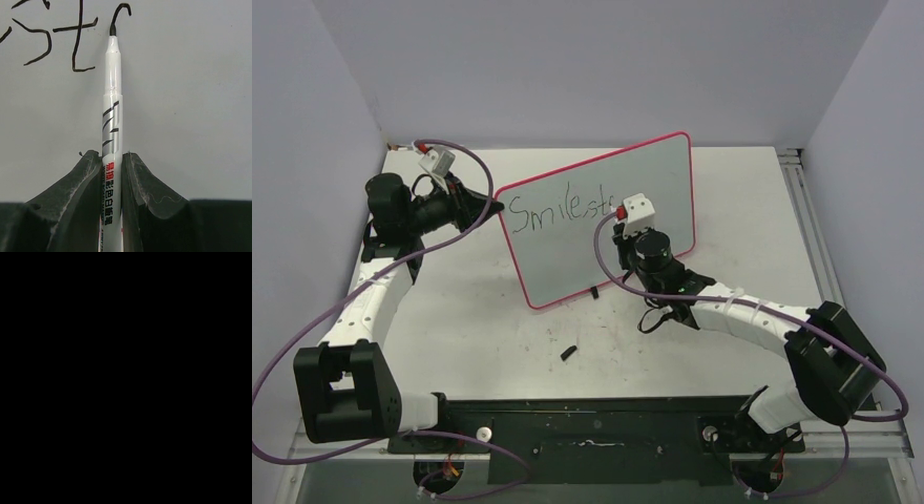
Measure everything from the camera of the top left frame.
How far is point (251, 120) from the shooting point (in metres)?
0.18

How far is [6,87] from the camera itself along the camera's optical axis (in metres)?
0.15

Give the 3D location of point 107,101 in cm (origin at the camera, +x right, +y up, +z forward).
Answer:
(-0.9, 1.2, 13.0)

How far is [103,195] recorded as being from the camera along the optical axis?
0.12 meters

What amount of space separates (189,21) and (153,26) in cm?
1.9

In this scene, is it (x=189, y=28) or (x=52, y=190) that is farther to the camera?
(x=189, y=28)

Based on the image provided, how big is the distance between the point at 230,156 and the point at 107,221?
124 mm

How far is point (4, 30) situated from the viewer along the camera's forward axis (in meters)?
0.13

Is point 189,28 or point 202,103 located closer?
point 189,28

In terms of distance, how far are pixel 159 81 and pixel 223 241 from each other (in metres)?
0.13

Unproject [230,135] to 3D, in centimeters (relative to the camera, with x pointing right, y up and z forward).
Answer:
(7.3, -0.6, 19.1)

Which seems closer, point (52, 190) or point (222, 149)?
point (52, 190)

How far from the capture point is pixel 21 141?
17.7 centimetres

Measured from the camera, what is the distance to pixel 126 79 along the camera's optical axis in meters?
0.15

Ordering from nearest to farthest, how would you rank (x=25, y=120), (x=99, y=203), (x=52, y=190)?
(x=52, y=190)
(x=99, y=203)
(x=25, y=120)

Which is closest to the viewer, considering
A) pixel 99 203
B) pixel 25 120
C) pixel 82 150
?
pixel 99 203

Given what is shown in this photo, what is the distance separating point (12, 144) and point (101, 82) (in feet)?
0.25

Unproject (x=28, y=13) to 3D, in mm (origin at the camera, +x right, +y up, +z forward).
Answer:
(-47, 53, 125)

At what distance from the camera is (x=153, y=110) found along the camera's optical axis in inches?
6.70

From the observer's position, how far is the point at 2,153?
0.598 ft

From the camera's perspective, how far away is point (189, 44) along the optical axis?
144mm

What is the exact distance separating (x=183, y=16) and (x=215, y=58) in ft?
0.10
